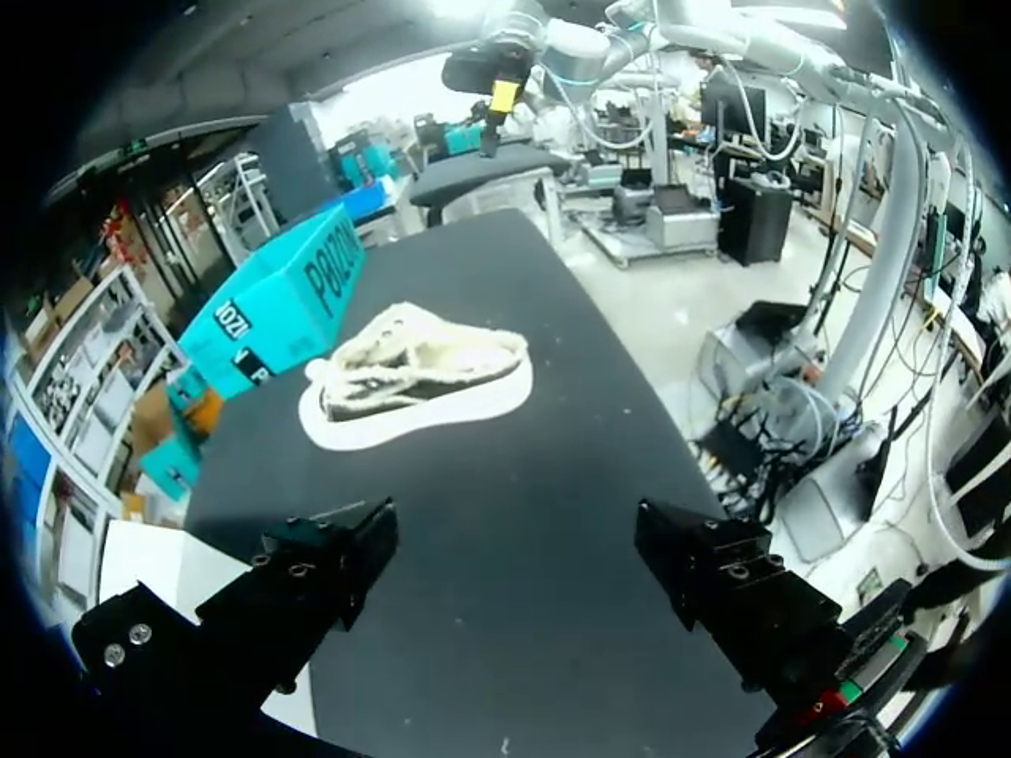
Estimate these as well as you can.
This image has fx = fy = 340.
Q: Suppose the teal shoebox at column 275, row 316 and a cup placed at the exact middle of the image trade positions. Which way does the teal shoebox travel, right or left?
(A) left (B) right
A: (B) right
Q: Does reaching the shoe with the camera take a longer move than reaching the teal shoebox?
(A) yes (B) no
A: (B) no
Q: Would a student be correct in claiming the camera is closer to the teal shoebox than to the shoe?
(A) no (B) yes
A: (A) no
